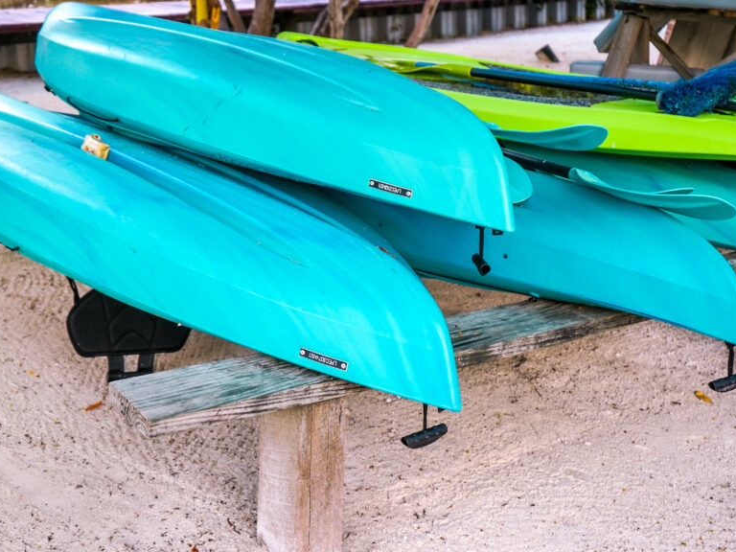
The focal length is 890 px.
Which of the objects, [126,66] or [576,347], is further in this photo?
[576,347]

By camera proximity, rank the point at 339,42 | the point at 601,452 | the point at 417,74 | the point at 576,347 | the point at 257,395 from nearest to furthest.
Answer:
1. the point at 257,395
2. the point at 601,452
3. the point at 576,347
4. the point at 417,74
5. the point at 339,42

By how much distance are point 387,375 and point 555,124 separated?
133 centimetres

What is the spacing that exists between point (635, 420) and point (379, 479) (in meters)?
0.95

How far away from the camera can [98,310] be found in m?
2.80

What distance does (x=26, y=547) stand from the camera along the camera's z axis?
2.19 metres

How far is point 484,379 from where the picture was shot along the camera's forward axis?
322 cm

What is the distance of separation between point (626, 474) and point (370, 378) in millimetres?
1016

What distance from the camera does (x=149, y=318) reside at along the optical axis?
9.25 ft

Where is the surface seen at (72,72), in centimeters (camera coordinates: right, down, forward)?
(-99, -68, 296)

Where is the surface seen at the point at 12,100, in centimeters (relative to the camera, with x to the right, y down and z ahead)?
(-133, -66, 331)

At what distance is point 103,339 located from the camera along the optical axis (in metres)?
2.81

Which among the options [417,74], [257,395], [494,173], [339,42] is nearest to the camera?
[257,395]

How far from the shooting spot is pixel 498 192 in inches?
90.0

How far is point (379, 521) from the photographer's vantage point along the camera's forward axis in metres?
2.39

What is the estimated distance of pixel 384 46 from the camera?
4884mm

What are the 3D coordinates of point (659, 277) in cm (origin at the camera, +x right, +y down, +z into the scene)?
(80, 0, 248)

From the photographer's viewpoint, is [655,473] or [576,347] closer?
[655,473]

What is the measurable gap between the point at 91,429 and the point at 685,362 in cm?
215

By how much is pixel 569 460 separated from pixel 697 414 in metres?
0.59

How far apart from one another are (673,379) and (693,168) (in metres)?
0.77

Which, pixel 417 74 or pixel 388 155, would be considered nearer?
pixel 388 155

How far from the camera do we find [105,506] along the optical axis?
2378mm
